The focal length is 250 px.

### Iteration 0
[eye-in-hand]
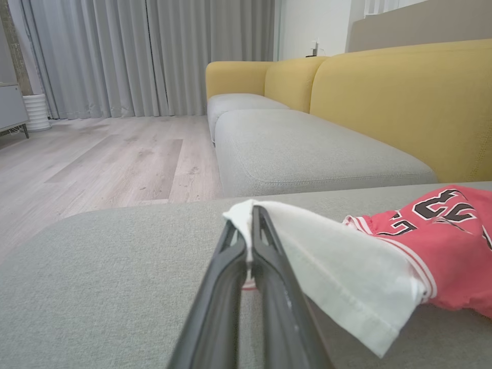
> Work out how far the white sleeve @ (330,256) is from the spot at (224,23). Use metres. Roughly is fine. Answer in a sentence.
That's roughly 3.7 metres.
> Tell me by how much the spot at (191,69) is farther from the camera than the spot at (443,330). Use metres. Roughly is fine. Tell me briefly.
Just about 3.1 metres.

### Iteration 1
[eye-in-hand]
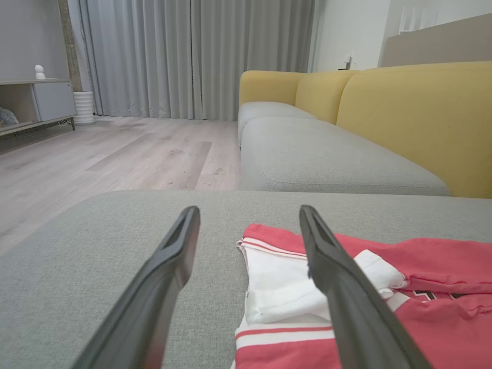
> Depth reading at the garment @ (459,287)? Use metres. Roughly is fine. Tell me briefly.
Maybe 0.2 metres.
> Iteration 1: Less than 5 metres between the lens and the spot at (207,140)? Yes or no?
yes
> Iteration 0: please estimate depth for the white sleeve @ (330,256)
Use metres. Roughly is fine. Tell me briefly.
Maybe 0.1 metres.

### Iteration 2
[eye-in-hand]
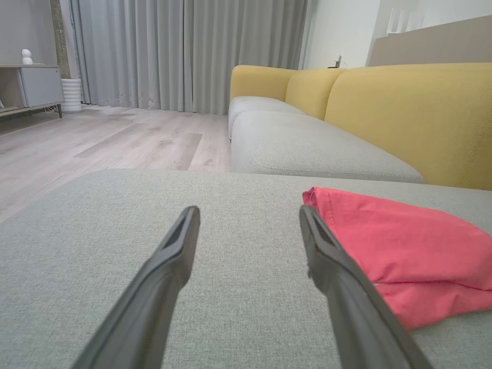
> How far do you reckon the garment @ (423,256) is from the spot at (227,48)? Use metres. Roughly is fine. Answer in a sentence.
The distance is about 3.7 metres.

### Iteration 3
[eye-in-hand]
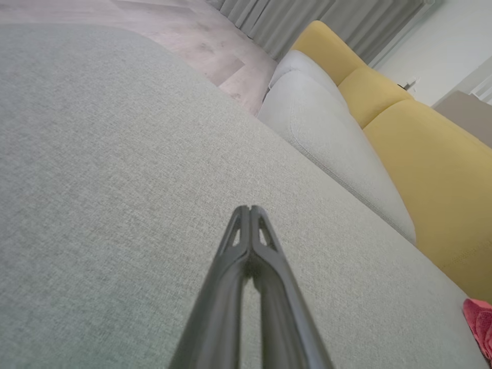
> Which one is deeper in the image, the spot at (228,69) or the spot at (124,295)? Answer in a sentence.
It would be the spot at (228,69).
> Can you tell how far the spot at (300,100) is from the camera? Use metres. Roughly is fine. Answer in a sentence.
I'd estimate 0.9 metres.
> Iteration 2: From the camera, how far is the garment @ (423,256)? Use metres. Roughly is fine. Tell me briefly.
0.2 metres from the camera.
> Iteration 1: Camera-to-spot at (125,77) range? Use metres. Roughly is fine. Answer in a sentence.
It's about 3.4 metres away.
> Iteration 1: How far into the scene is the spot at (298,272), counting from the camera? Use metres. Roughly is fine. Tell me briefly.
0.2 metres from the camera.
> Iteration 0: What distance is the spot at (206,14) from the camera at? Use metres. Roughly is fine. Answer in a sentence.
The depth is 3.1 metres.
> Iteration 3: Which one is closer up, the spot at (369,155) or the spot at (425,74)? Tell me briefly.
Going with the spot at (369,155).
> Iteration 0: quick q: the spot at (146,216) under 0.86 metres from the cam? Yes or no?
yes
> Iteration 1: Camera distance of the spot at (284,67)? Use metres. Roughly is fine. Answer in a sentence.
It's 3.5 metres away.
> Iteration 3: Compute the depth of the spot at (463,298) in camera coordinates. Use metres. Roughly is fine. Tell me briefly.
0.5 metres, roughly.
